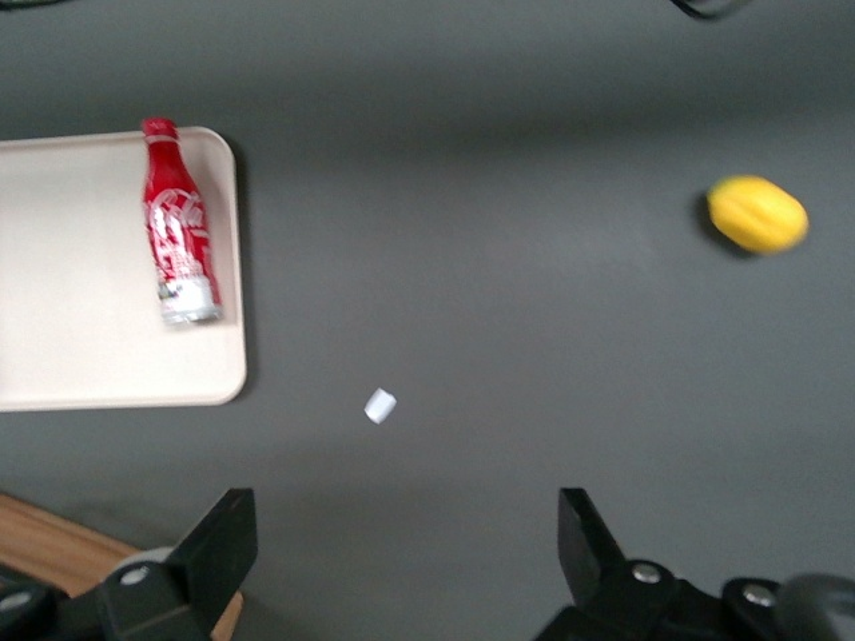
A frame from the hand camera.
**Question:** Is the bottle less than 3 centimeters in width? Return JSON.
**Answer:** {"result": false}

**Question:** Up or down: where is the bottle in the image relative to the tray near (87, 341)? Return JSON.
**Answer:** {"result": "up"}

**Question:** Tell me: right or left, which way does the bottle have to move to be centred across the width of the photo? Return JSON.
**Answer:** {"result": "right"}

